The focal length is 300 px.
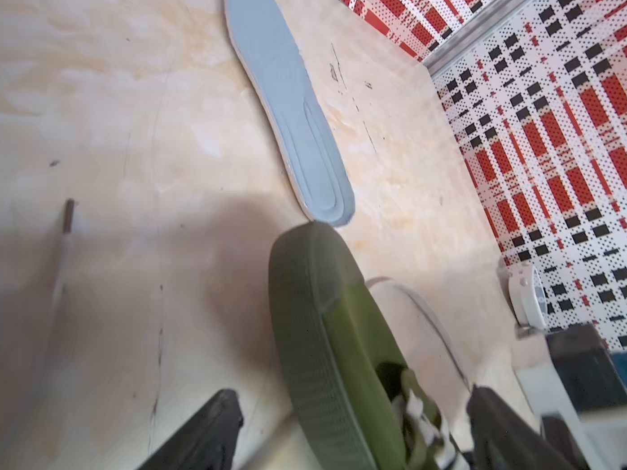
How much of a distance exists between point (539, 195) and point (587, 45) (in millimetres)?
259

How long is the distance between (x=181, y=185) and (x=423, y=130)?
0.424 m

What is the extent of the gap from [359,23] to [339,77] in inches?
6.87

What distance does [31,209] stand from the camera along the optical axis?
0.144 meters

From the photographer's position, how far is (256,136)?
0.241 m

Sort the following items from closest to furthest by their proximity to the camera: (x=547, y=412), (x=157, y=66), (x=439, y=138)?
(x=547, y=412) → (x=157, y=66) → (x=439, y=138)

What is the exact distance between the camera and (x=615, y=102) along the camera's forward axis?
461mm

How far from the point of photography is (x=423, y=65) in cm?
65.7

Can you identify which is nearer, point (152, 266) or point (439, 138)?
point (152, 266)

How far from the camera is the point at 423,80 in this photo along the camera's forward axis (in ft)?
1.916

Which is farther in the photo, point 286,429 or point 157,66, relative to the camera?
point 157,66

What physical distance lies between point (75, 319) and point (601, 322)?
73.7cm

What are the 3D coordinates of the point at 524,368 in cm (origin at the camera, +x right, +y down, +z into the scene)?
(11.6, 6.9, 15.3)

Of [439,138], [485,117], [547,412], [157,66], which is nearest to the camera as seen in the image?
[547,412]

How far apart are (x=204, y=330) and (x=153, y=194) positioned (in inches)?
2.95

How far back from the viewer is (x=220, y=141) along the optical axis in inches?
8.55

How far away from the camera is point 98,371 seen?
0.139 m

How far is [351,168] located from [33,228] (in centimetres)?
23.8

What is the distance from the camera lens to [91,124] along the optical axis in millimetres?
171

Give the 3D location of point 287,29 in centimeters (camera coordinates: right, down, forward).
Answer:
(-2.4, -19.2, 30.7)

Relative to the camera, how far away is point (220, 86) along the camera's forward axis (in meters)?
0.235

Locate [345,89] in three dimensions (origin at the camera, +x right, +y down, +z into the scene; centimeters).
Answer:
(4.0, -16.3, 36.1)

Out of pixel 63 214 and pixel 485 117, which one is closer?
pixel 63 214
